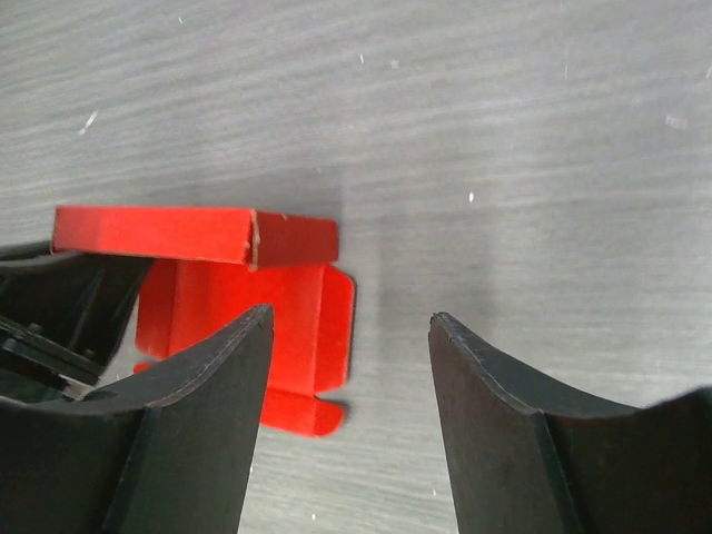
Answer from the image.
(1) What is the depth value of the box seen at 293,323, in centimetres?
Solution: 26.3 centimetres
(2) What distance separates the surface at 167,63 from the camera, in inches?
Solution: 12.4 inches
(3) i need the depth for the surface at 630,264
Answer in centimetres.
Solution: 20.0 centimetres
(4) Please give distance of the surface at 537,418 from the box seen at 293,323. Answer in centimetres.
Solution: 21.2 centimetres
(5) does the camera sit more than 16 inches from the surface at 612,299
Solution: No
